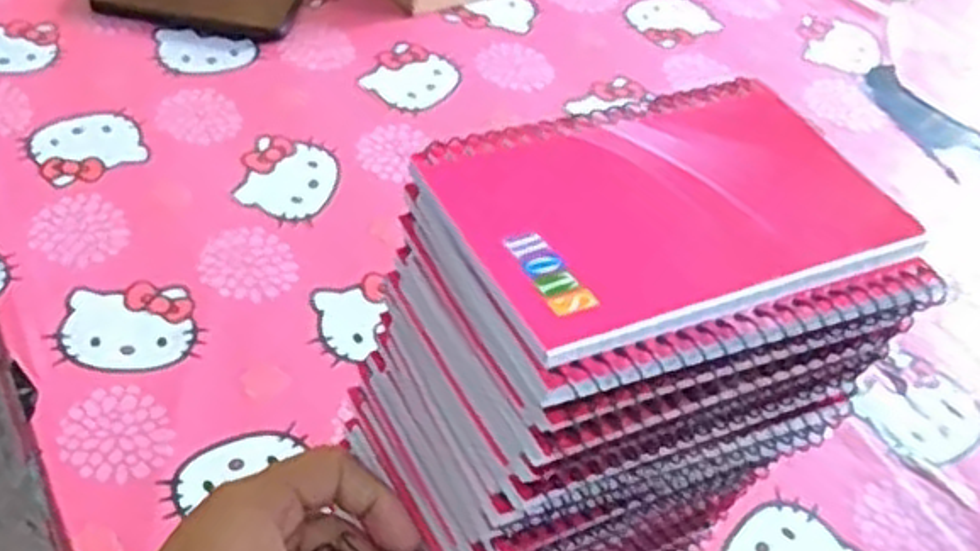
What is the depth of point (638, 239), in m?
0.299
